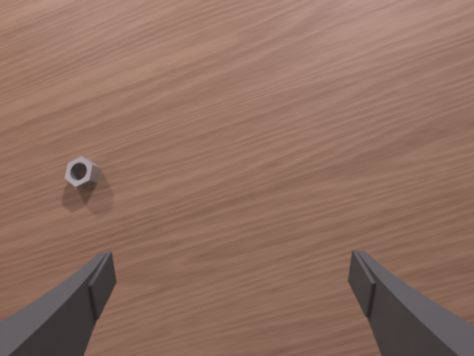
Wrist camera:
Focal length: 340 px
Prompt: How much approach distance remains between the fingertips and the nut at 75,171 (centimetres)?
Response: 9.5 centimetres

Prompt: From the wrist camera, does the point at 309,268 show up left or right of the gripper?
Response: Right

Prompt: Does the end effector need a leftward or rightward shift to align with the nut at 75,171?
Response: Left

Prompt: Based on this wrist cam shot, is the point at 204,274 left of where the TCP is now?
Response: Yep

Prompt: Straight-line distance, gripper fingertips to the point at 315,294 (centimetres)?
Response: 7.3 centimetres

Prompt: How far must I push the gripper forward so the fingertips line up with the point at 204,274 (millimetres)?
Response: 53 millimetres

